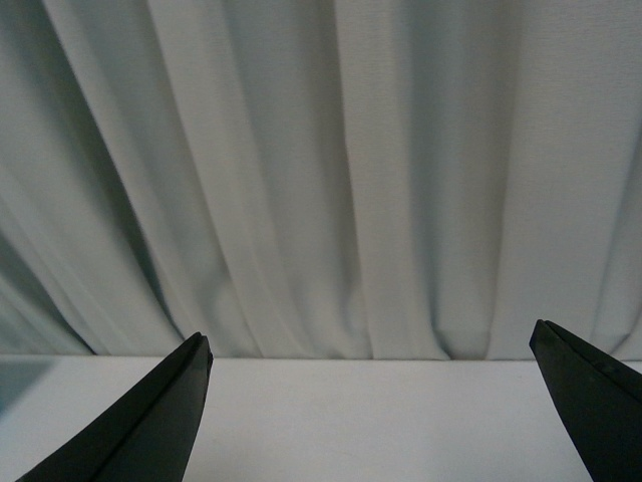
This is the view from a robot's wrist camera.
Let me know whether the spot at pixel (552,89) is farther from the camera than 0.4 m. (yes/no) No
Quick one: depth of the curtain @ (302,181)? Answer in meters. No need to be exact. 0.35 m
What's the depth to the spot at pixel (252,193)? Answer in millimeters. 348 mm
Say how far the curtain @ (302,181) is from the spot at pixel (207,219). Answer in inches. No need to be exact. 5 in
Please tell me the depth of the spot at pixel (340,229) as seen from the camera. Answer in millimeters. 376 mm
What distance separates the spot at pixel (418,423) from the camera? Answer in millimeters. 404 mm
